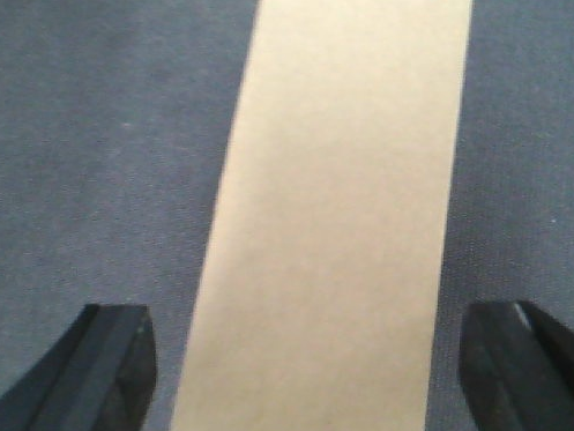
Which is further off, pixel (463,207) or pixel (399,181)?
[A] pixel (399,181) [B] pixel (463,207)
B
What's the z-distance of pixel (230,422) from the camera?
[A] 6.5 in [B] 4.4 in
B
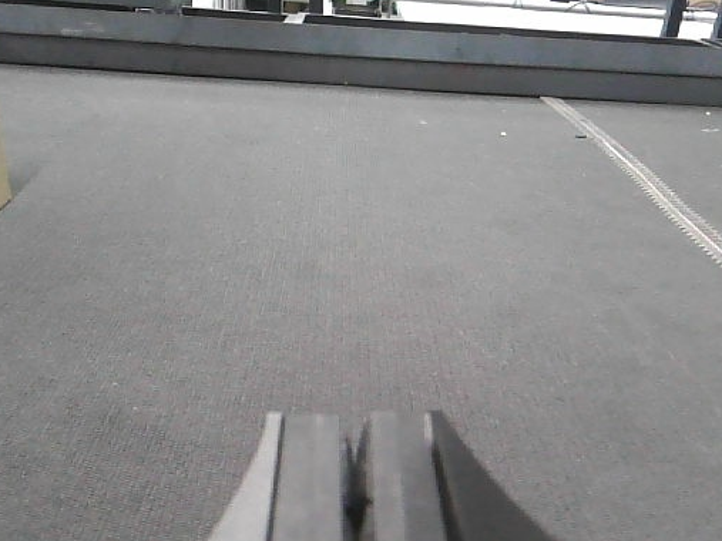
Which is further off, pixel (326,184) or pixel (296,103)?
[A] pixel (326,184) [B] pixel (296,103)
B
What's the z-distance of pixel (311,501) from the camera?
[A] 1.7 in [B] 14.8 in [C] 3.5 in [D] 7.2 in
C
